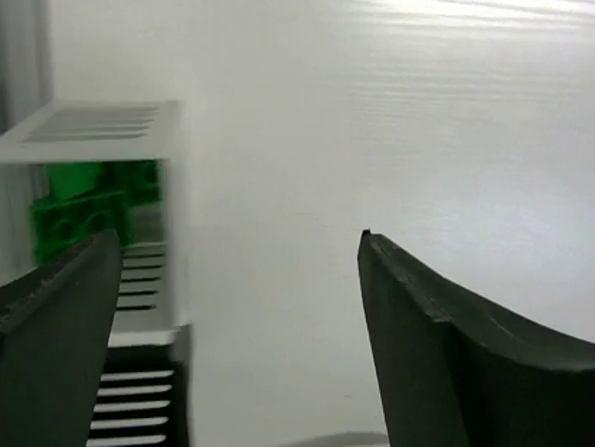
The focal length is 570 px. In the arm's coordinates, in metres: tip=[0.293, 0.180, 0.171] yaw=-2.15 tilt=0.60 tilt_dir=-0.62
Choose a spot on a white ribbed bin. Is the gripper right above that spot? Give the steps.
White ribbed bin: pixel (0, 176)
Where the gripper would land: (242, 126)
Offset right in the image ≈ -0.102 m
Offset up in the image ≈ -0.005 m
Image right, in the arm's axes = (cos(yaw), sin(yaw)) = (cos(-2.15), sin(-2.15)) = (-0.547, -0.837)
Image up, in the arm's axes = (-sin(yaw), cos(yaw)) = (0.837, -0.547)
Move = offset right · image right + offset up · image up = -0.102 · (-0.547, -0.837) + (-0.005) · (0.837, -0.547) = (0.052, 0.088) m
Goal = tip + move = (0.293, 0.180) + (0.052, 0.088) = (0.345, 0.268) m
Length of the move = √(0.052² + 0.088²) = 0.102 m
Lined up (within 0.02 m)? 0.102 ≥ 0.02, so no
